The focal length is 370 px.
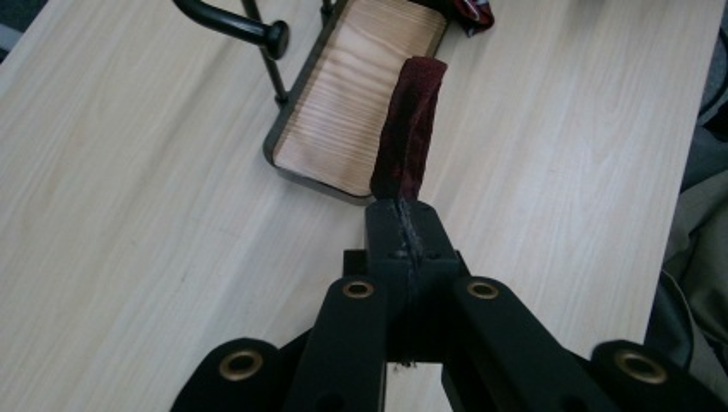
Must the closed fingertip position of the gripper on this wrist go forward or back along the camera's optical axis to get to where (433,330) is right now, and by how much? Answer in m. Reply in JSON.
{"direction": "back", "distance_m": 0.028}

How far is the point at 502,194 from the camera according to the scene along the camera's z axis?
0.31 metres

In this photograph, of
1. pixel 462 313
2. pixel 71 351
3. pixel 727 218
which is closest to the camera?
pixel 462 313

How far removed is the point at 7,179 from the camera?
315 mm

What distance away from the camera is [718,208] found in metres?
0.36

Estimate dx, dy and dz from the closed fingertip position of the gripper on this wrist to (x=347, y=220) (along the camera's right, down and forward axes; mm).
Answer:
(-23, 4, 189)

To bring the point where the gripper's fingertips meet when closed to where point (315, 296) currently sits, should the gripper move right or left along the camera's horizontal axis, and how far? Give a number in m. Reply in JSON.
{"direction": "left", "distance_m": 0.048}

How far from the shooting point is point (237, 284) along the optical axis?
0.957 feet

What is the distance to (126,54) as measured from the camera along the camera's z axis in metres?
0.34

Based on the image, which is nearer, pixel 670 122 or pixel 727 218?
pixel 670 122

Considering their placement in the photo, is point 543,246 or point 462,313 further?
point 543,246

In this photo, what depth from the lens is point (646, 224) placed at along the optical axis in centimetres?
29.9

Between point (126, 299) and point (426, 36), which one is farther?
point (426, 36)

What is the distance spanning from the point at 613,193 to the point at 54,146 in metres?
0.48

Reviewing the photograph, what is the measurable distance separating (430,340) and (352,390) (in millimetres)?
40

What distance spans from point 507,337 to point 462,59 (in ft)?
1.06

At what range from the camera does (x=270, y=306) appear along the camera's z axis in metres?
0.29

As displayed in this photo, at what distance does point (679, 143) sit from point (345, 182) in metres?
0.28

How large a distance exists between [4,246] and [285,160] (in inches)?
9.44

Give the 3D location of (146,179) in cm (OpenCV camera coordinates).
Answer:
(-18.3, -2.3, 31.3)

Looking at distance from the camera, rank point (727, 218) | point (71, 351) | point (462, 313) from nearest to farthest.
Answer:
point (462, 313)
point (71, 351)
point (727, 218)

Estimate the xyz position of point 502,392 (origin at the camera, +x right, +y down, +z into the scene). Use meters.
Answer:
(0.020, 0.027, 0.054)

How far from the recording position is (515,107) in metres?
0.33

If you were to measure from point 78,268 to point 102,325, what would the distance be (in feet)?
0.17

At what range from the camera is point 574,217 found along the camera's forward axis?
30.1cm

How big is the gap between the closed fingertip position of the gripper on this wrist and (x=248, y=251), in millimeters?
213

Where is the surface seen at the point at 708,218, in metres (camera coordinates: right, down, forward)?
(0.337, 0.012, 0.362)
